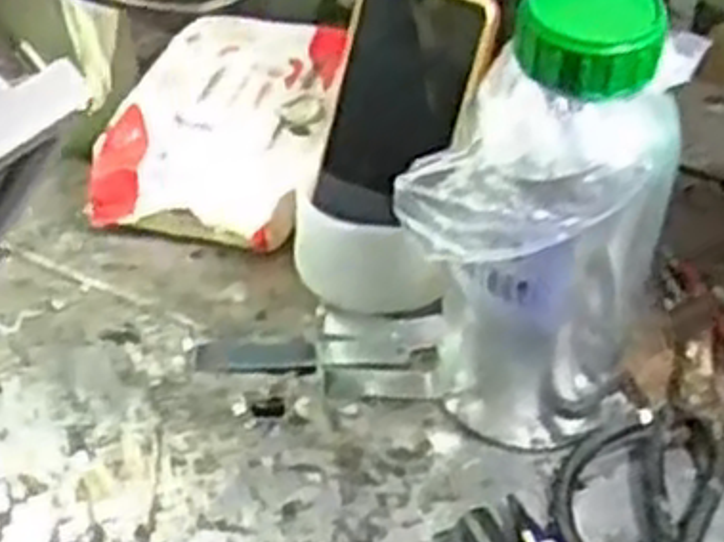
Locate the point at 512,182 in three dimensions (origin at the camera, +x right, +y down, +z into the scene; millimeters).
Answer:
(58, -34, 532)

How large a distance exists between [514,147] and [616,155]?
38mm

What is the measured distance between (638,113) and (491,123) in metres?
0.055

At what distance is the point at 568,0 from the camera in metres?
0.517

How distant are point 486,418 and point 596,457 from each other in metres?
0.055

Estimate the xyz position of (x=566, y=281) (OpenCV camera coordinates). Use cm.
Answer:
(8.6, 0.5, 58.1)

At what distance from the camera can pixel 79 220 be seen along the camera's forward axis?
2.511 ft

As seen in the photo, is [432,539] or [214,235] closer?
[432,539]

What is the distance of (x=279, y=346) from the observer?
697mm

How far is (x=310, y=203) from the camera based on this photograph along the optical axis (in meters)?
0.713

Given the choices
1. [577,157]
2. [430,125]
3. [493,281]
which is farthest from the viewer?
[430,125]

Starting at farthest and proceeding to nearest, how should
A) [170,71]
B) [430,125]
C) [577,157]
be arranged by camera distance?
[170,71], [430,125], [577,157]

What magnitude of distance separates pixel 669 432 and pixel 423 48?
221 millimetres

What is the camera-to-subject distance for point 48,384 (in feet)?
2.197

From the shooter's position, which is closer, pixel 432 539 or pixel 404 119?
pixel 432 539

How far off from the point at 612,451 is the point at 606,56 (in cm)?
21.4

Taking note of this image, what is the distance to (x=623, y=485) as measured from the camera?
62.3 centimetres

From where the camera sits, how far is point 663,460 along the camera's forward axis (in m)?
0.628

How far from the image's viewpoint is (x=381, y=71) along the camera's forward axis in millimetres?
692

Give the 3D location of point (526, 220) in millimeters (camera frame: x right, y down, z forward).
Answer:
(63, -19, 529)

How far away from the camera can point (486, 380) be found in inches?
24.87

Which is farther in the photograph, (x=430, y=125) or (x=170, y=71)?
(x=170, y=71)

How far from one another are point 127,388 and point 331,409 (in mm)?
103
